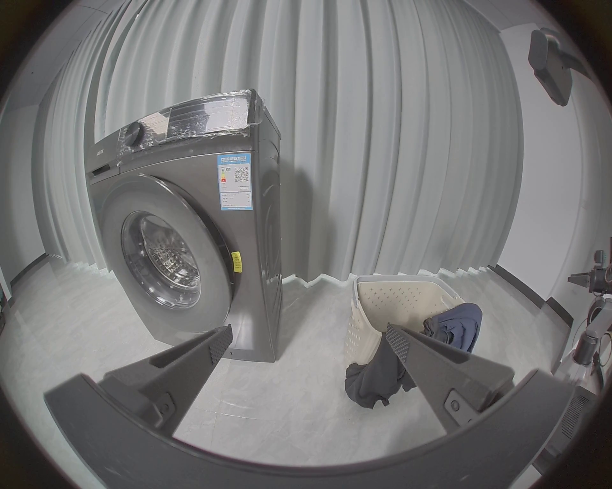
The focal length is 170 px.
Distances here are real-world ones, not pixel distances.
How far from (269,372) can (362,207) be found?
3.051ft

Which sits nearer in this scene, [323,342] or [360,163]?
[323,342]

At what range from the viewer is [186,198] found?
30.3 cm

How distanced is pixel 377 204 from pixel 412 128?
0.512m

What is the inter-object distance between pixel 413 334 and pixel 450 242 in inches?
55.12

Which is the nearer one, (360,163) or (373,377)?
(373,377)

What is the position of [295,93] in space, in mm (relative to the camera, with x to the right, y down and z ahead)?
(-50, -779, 673)

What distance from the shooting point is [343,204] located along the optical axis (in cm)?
90.6

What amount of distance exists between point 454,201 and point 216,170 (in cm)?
137.3

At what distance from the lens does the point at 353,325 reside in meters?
0.496

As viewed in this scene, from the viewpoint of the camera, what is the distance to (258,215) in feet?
1.093

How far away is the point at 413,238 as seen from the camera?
1.033 meters

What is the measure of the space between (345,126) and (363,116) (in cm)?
10.6

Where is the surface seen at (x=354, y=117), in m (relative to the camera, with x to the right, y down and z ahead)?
(0.250, -0.640, 0.697)

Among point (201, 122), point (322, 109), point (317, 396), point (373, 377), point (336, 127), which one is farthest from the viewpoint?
point (336, 127)

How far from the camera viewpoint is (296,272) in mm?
1095

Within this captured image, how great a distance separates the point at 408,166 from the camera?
2.701 ft

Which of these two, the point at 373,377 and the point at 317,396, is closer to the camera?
the point at 373,377

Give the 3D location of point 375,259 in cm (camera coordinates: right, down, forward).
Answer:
(45.8, 10.4, 103.1)

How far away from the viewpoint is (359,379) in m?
0.370

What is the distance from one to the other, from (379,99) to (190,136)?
0.943 metres

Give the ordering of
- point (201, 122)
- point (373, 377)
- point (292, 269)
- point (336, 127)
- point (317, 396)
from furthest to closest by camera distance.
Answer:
point (292, 269), point (336, 127), point (317, 396), point (373, 377), point (201, 122)

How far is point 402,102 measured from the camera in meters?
0.676
